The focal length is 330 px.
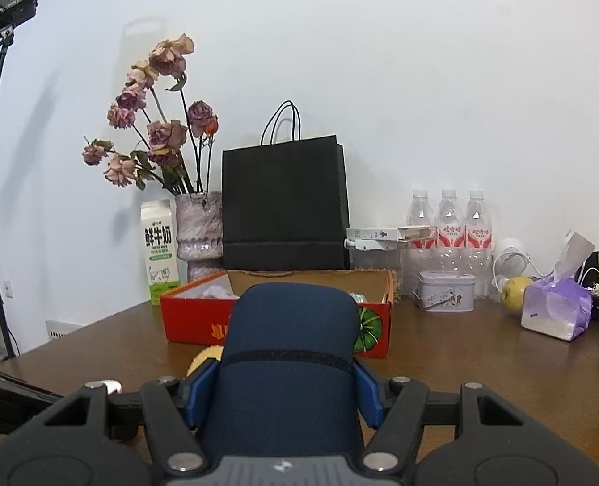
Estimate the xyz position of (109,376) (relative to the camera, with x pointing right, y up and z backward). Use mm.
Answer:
(-233, -157, -333)

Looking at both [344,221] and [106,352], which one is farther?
[344,221]

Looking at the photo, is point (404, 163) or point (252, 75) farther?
point (252, 75)

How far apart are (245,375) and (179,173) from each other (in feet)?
2.054

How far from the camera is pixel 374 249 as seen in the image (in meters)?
0.594

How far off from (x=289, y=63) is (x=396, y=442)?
0.813 meters

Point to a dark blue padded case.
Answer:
[288, 343]

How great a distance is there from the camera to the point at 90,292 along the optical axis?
0.963 meters

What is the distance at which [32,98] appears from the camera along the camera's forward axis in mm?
1005

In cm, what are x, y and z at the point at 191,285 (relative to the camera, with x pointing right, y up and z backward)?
(-17.9, -6.8, -52.8)

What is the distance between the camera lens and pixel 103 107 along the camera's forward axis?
2.902ft

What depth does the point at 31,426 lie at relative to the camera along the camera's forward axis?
4.8cm

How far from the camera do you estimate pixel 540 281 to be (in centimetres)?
41.3

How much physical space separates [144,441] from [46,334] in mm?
1305

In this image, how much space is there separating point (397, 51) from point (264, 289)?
72.0cm

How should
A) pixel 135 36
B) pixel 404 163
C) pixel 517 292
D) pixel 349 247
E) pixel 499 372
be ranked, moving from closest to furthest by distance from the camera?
pixel 499 372, pixel 517 292, pixel 349 247, pixel 404 163, pixel 135 36

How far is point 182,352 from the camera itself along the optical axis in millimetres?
414

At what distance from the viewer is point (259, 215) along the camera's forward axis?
652 millimetres
